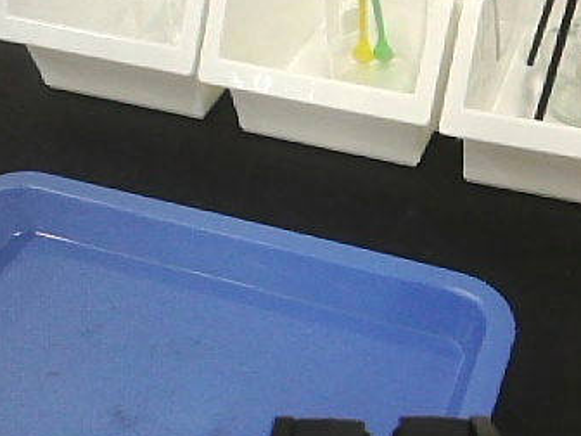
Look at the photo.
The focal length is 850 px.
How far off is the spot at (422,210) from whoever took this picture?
Close to 52.5 cm.
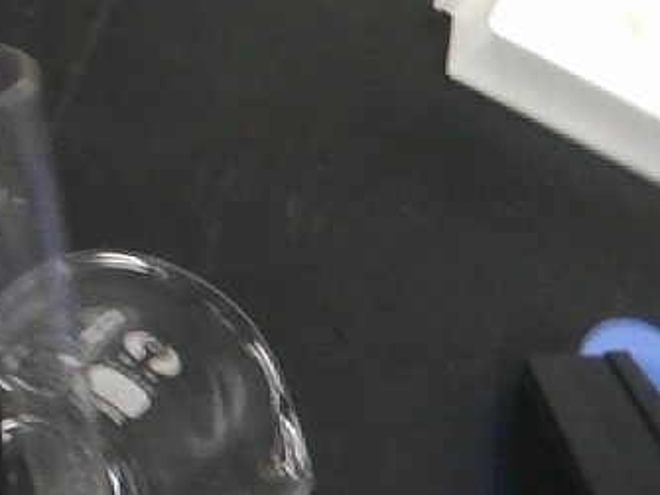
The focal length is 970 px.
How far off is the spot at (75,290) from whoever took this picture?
Close to 23.0 cm.
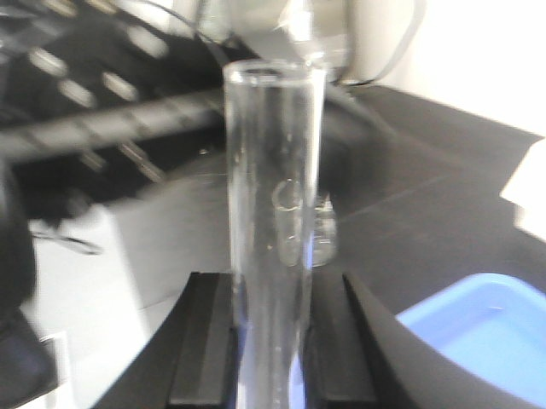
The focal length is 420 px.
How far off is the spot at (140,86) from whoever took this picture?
Close to 16.7 cm.
